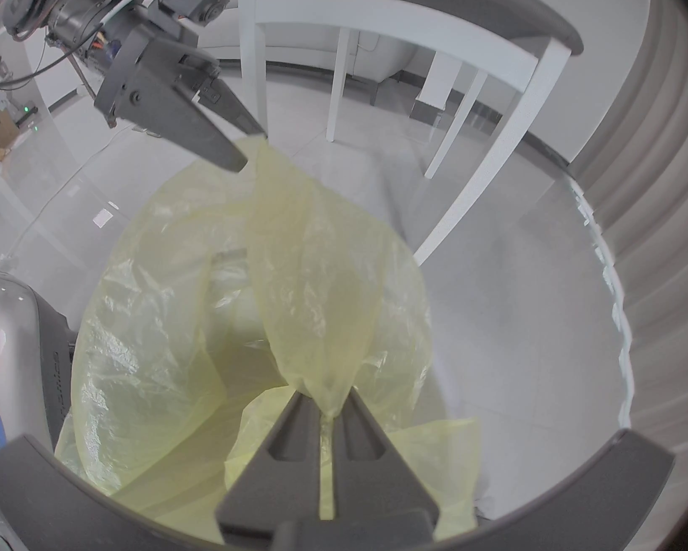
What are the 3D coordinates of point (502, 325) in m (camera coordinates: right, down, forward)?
(0.356, 0.113, 0.429)

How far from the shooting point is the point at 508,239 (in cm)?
57.3

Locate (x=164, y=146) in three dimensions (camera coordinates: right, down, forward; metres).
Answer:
(-0.599, -0.437, 0.519)

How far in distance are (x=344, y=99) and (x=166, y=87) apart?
3.669ft

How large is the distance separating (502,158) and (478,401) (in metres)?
0.398

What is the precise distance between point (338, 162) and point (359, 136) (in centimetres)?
20.5

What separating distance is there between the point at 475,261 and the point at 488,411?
33.5 centimetres

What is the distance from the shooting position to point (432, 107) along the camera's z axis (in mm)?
801

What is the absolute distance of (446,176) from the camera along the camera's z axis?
25.97 inches

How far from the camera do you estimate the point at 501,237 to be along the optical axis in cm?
57.1

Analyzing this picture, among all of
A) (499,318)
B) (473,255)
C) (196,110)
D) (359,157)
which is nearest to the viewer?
(196,110)

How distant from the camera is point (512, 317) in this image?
0.446 meters

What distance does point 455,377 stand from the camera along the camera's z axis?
0.360 meters

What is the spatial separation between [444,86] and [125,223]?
1.236 m

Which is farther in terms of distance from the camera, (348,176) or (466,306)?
(348,176)

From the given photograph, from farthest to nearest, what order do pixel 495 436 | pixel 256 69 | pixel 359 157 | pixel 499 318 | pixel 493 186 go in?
pixel 493 186, pixel 359 157, pixel 499 318, pixel 495 436, pixel 256 69

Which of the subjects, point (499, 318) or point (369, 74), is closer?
point (499, 318)

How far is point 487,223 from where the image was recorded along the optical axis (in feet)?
1.923

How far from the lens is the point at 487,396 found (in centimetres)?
35.1

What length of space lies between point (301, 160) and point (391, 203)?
28.1 centimetres

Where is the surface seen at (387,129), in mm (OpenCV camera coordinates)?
(183, -571, 755)

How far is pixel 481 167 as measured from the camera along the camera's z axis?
0.227m

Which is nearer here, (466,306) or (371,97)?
(466,306)
